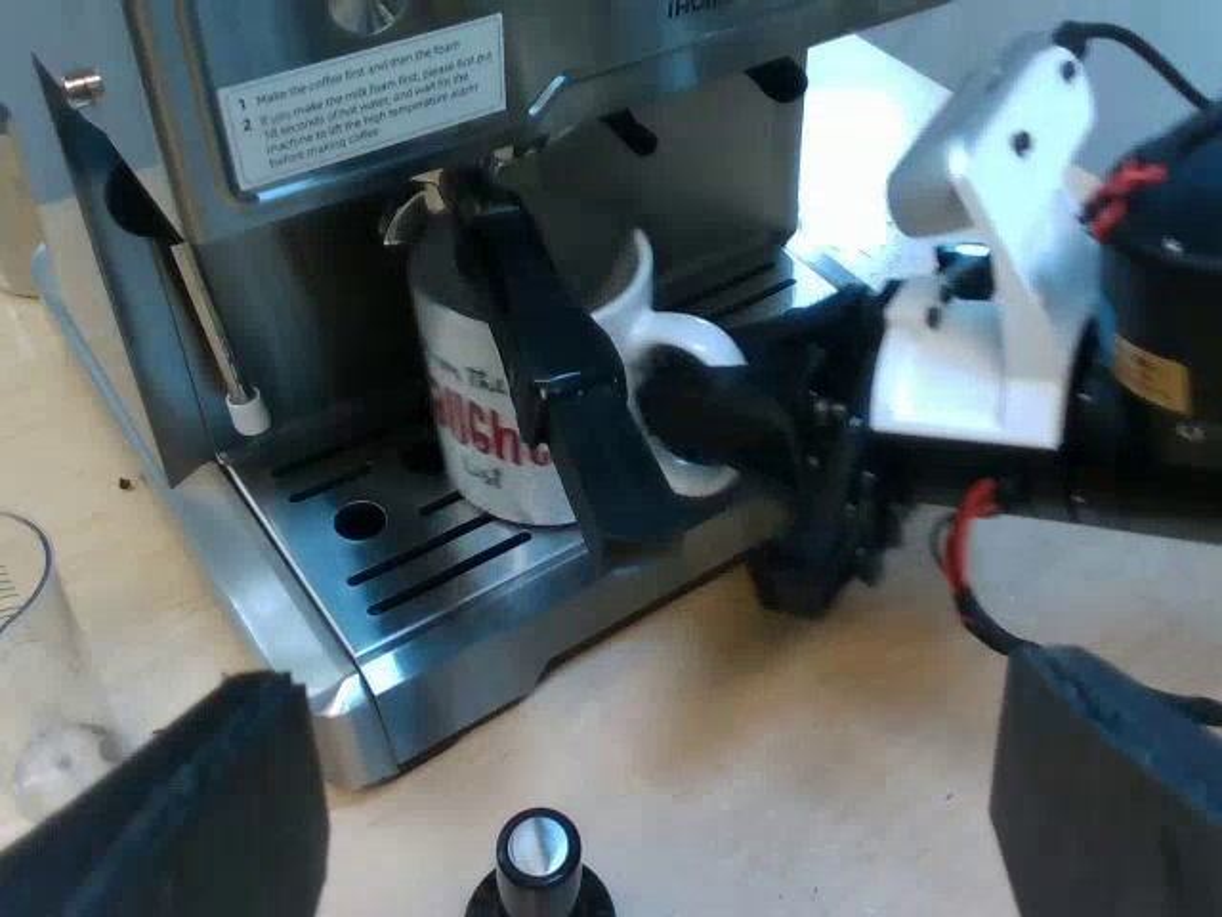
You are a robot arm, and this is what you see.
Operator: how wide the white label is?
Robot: 2.4 centimetres.
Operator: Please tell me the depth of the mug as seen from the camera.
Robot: 37.7 centimetres.
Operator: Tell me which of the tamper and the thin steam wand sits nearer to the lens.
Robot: The tamper.
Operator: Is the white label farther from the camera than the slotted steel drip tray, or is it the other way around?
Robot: The slotted steel drip tray.
